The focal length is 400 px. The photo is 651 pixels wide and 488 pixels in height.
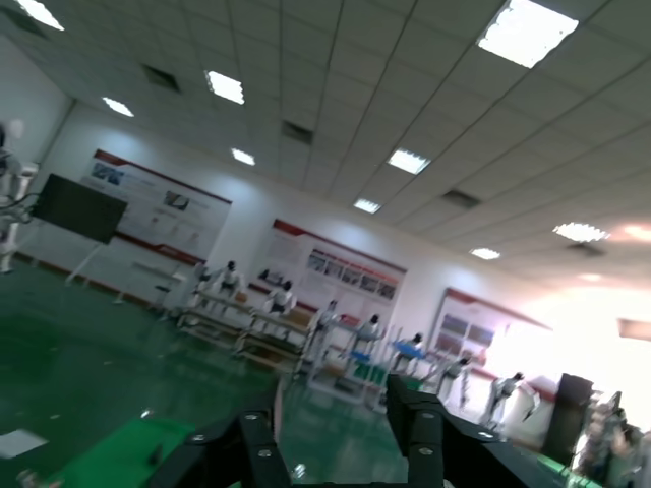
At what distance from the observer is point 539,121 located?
12.659 ft

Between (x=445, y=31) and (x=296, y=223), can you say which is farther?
(x=296, y=223)

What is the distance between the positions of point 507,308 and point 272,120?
19.494 ft

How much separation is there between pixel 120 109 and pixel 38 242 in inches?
116.51

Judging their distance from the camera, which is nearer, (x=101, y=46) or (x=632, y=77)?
(x=632, y=77)

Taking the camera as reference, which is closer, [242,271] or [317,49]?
[317,49]

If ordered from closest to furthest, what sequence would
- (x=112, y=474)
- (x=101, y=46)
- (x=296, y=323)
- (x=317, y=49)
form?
(x=112, y=474), (x=317, y=49), (x=101, y=46), (x=296, y=323)

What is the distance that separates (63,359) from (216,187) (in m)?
5.068

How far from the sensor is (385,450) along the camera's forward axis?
15.487ft

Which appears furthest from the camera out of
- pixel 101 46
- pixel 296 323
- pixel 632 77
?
pixel 296 323

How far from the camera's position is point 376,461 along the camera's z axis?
4269 millimetres

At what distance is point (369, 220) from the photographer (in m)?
8.435

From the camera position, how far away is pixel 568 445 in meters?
6.768

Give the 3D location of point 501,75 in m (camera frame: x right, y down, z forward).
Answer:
(1.577, -1.467, 3.484)

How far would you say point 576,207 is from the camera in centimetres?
511.9

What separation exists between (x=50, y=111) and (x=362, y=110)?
22.600 ft

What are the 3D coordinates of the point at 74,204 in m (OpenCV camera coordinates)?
(-4.394, -0.663, 7.007)

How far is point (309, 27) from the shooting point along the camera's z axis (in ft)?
12.423

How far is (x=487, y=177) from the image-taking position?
5.201 meters

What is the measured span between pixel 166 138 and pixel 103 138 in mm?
1286

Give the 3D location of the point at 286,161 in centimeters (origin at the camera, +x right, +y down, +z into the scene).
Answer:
(-65.7, -146.3, 720.5)

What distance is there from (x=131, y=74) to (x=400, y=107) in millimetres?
4349

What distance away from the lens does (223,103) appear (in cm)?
596.6
